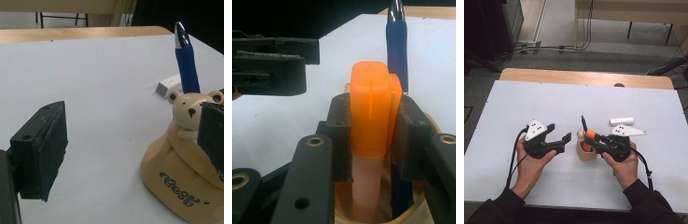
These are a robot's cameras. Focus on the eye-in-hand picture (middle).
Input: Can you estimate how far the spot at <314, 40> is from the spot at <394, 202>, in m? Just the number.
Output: 0.149
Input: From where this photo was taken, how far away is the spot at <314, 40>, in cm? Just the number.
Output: 18.7
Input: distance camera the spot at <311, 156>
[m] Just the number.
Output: 0.064
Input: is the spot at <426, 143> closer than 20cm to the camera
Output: yes
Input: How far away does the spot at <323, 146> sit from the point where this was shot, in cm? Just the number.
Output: 6.7
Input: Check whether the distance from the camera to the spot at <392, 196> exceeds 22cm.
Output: no
